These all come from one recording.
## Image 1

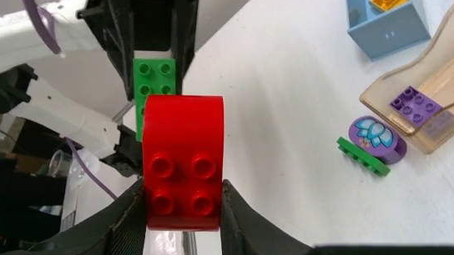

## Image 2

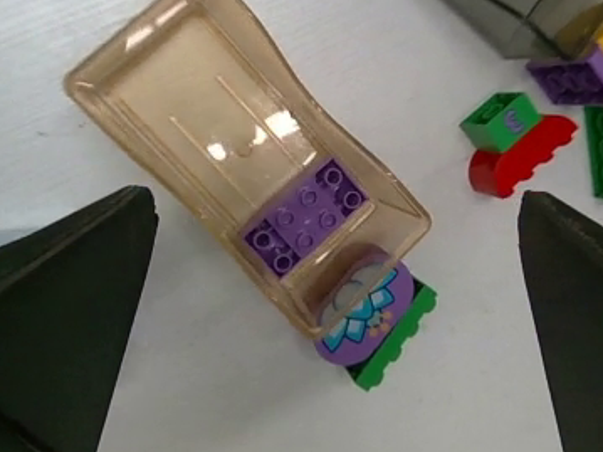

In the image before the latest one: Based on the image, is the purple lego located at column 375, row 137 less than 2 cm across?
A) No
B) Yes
A
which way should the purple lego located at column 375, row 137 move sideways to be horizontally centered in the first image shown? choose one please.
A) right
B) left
B
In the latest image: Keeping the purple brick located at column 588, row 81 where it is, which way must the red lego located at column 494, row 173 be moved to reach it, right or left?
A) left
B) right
B
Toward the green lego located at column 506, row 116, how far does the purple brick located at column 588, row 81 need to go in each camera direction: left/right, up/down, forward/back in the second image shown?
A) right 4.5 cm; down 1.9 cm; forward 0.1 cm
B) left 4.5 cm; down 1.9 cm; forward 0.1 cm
B
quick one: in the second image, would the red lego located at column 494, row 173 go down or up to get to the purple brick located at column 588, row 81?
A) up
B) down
A
